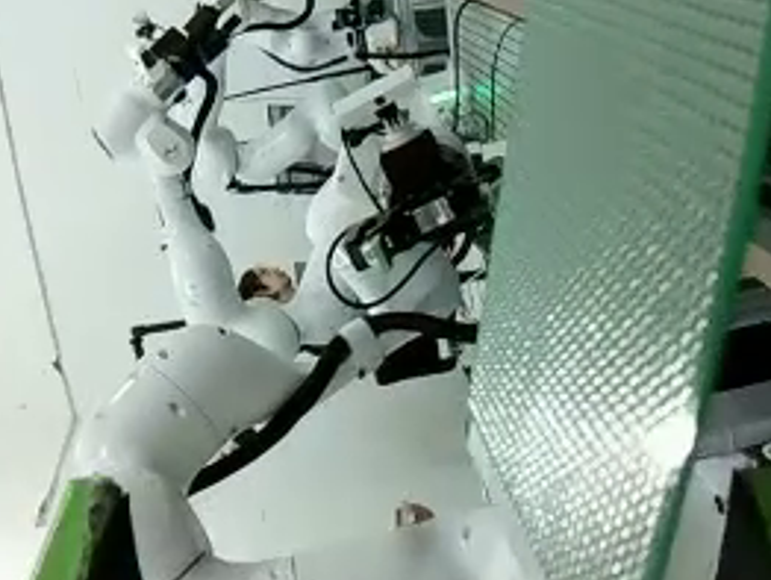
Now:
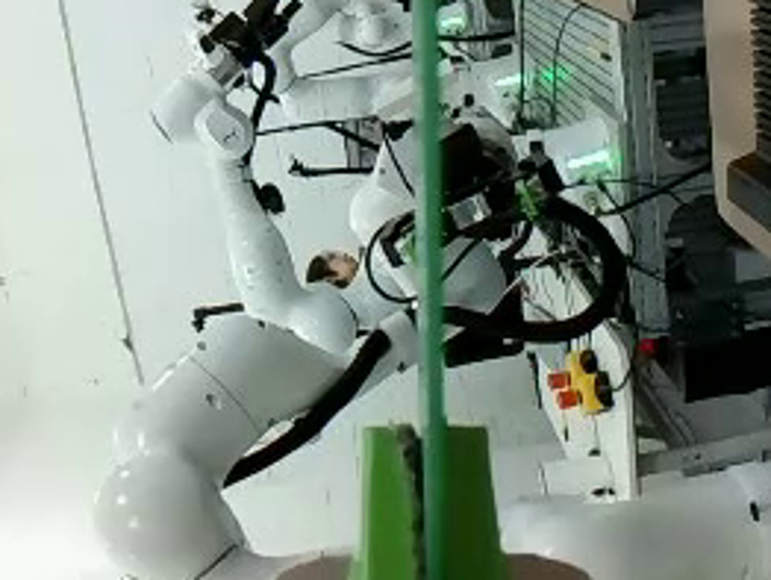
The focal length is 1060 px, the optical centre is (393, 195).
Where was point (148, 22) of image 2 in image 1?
[77, 45]
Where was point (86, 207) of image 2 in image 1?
[15, 231]
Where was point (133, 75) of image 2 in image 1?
[62, 97]
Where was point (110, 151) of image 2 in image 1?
[38, 174]
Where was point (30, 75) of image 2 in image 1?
out of view
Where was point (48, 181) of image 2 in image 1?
out of view
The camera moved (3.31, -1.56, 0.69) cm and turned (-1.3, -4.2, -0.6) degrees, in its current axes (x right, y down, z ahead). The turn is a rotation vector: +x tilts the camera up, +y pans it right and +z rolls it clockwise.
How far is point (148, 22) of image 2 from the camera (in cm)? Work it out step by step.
Same point in image 1: (77, 45)
Lens distortion: too large to triangulate
Estimated depth ~ 508.3 cm
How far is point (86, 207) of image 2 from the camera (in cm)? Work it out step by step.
Same point in image 1: (15, 231)
Lens distortion: too large to triangulate
Estimated depth ~ 533.8 cm
